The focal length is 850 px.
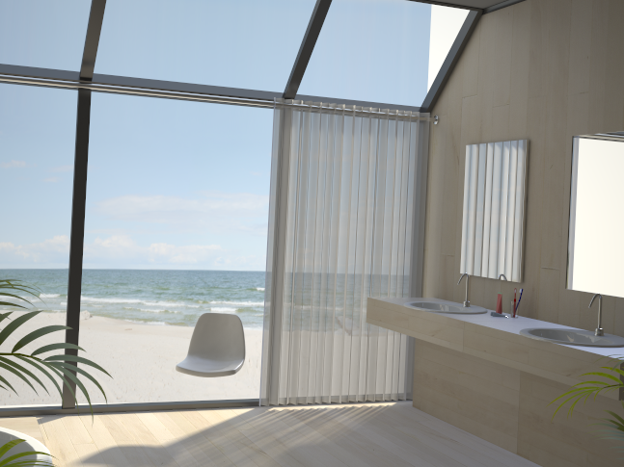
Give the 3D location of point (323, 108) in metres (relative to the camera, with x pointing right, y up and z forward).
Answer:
(0.08, 0.86, 5.82)

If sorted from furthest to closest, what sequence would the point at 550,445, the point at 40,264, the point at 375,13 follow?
the point at 375,13, the point at 40,264, the point at 550,445

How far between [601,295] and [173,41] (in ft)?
41.2

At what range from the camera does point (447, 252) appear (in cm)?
600

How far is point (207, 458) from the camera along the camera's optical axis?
4593mm

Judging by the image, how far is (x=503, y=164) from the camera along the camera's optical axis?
17.7 feet

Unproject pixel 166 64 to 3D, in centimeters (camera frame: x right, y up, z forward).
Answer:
(-270, 314, 1563)

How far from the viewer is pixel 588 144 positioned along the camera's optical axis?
4.72m

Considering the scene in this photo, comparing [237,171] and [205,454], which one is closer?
[205,454]

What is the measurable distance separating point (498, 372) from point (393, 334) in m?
1.06

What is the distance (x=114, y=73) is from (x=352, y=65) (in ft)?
14.6

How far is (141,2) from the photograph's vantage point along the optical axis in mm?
15481

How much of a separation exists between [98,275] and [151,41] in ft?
14.5

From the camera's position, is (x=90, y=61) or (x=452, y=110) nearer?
(x=90, y=61)

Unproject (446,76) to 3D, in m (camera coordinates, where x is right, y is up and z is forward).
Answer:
(0.95, 1.11, 6.02)

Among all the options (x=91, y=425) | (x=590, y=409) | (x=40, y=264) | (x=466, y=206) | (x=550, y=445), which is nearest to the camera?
(x=590, y=409)

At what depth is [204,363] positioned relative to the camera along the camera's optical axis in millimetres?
5270

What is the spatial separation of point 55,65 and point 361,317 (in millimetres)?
10923

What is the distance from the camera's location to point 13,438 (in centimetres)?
425

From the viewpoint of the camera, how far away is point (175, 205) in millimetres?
15765

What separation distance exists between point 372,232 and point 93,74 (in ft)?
7.14

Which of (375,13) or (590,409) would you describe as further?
(375,13)

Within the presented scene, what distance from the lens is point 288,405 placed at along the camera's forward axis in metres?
5.93
